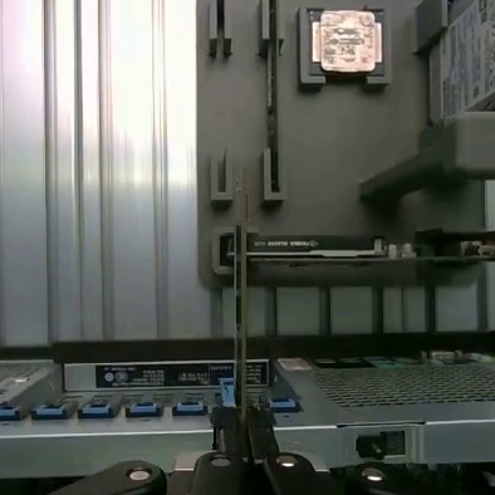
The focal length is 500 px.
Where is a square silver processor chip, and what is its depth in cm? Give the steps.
Location: (348, 33)
Endpoints: (349, 10), (349, 72)
Size in pixels = 72 - 10 = 62 px
Actual size ≈ 4.4 cm
Depth = focal length × actual size / size in pixels = 500 × 4.4 / 62 = 35.5 cm
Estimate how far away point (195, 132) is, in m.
0.360
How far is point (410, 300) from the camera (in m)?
0.366
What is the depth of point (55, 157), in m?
0.359
